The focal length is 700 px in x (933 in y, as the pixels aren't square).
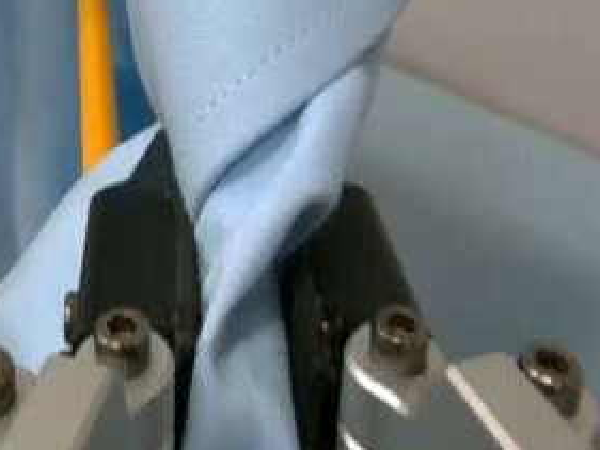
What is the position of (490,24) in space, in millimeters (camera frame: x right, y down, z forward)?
(182, -150, 728)

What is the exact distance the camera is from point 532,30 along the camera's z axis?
2.358 feet

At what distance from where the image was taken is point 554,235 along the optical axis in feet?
2.317

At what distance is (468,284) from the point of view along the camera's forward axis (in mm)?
740

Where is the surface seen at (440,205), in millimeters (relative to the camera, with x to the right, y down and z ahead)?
(133, -16, 720)

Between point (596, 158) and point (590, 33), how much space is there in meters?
0.102

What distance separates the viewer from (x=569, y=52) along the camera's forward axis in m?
0.717

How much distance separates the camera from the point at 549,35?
0.715 meters

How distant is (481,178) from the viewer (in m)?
0.719

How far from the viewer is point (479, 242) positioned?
71.9 centimetres

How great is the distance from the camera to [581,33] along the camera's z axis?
2.312 feet

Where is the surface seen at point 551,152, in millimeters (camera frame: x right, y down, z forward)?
(241, -55, 742)

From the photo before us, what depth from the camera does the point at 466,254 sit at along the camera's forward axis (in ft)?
2.385
